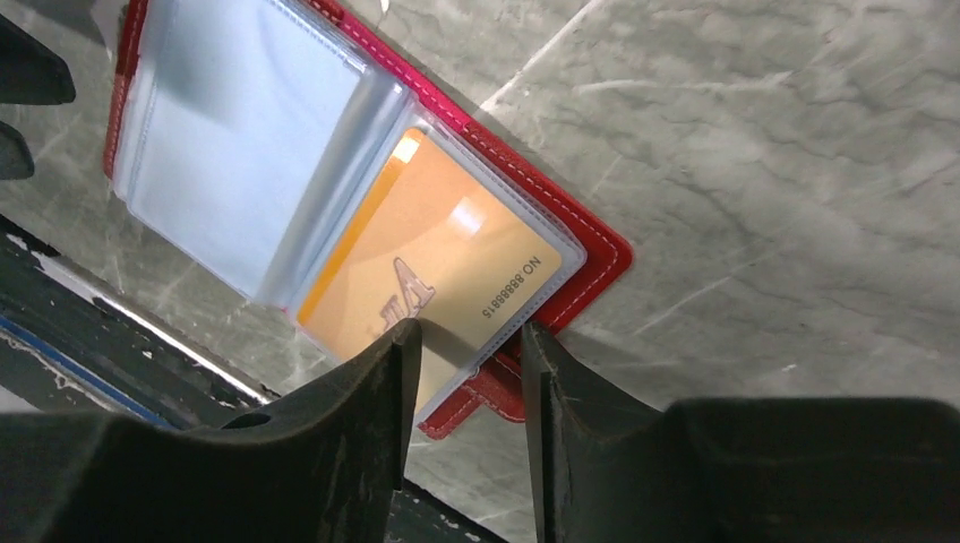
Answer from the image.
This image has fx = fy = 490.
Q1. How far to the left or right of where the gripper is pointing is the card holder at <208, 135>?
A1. 3.0 inches to the left

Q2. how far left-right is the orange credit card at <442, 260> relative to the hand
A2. 0.3 inches to the left

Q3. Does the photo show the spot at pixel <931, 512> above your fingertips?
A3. No

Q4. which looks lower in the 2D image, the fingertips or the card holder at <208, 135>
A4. The fingertips

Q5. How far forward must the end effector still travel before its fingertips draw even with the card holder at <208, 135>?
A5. About 1.6 inches

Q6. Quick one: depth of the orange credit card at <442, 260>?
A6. About 5.5 inches

